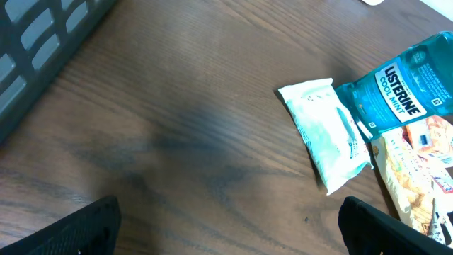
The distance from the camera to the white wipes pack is 0.240 meters.
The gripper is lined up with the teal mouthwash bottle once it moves 0.171 meters right and 0.003 meters up.
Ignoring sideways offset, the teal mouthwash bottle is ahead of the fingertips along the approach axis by 0.145 meters.
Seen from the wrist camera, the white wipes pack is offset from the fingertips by 0.102 meters right.
